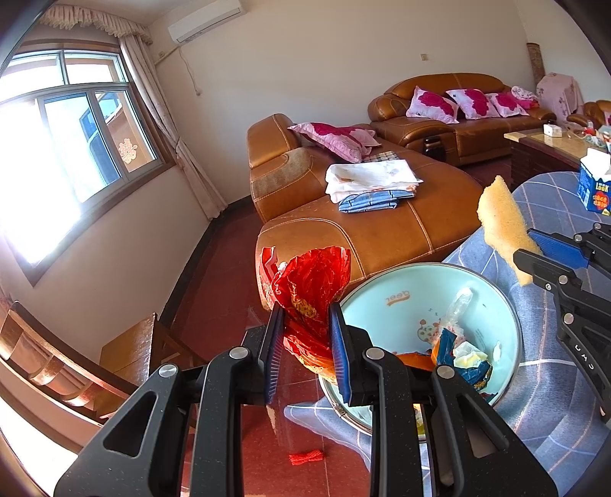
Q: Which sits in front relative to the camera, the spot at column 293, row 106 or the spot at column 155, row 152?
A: spot at column 155, row 152
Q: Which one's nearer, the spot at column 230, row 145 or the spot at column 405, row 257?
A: spot at column 405, row 257
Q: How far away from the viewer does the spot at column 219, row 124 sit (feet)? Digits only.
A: 7.0
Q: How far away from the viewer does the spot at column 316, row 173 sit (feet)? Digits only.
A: 3.5
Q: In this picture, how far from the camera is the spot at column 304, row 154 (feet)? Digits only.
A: 3.7
